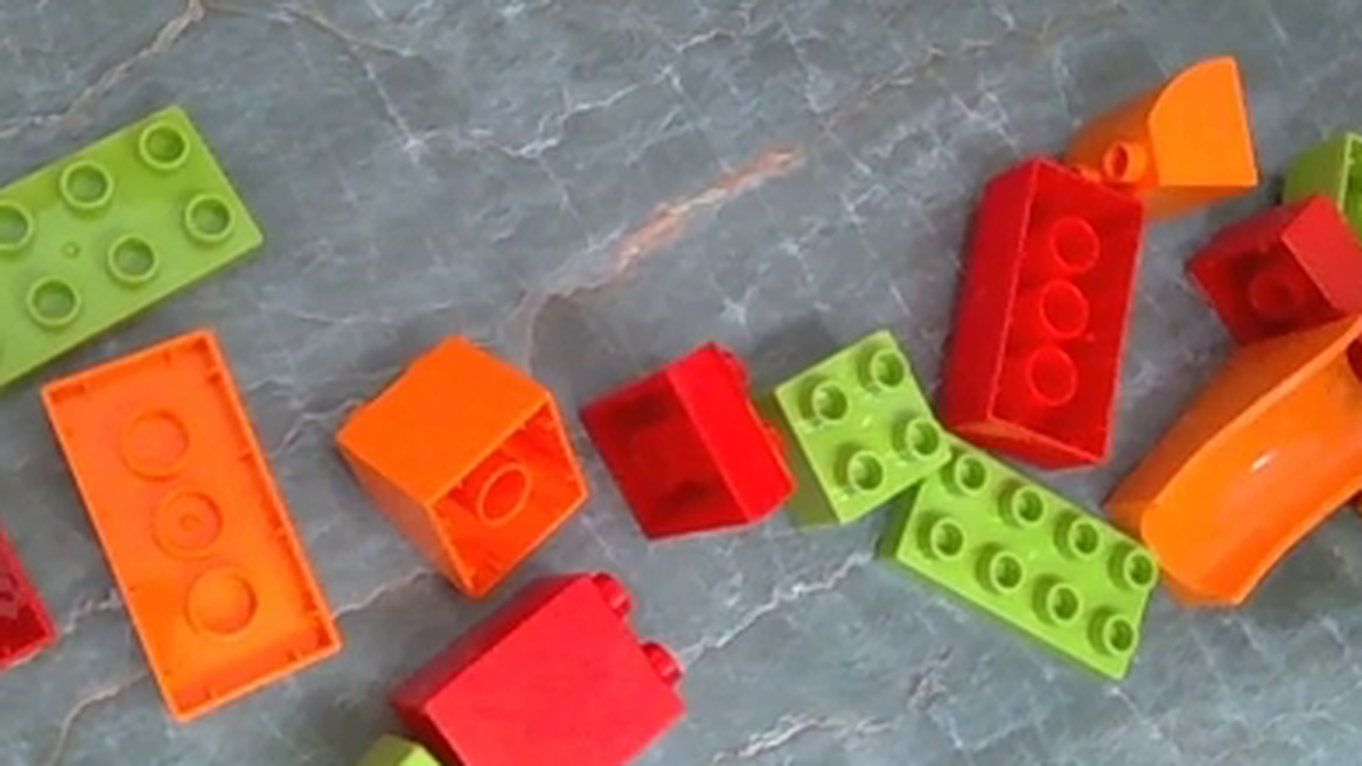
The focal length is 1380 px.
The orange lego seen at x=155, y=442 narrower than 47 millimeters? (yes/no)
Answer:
Yes.
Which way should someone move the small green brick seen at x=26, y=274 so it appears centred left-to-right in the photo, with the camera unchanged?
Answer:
right
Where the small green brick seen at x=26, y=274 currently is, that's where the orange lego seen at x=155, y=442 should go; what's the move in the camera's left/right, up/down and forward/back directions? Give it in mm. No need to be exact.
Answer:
23 to the left, 30 up and 1 back
